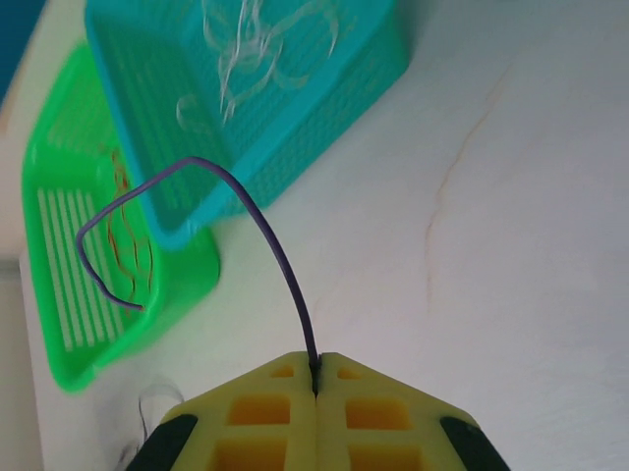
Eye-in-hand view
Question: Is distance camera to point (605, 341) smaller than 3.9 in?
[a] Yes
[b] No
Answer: b

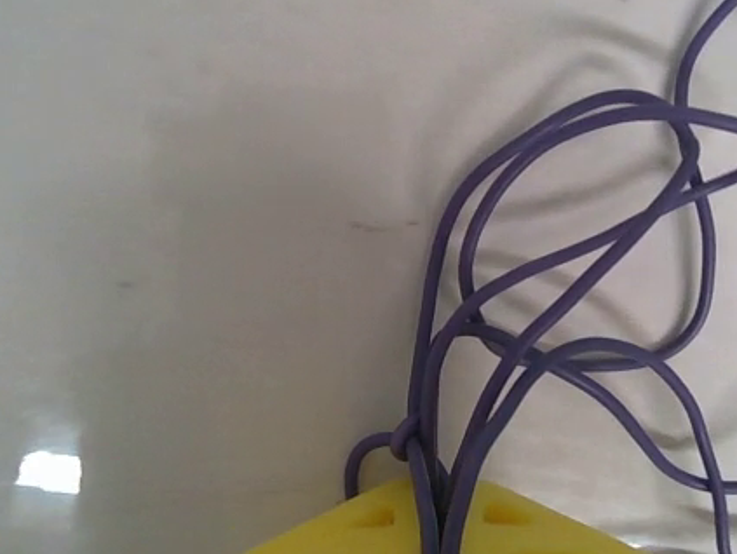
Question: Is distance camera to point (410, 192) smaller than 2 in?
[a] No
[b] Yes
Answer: a

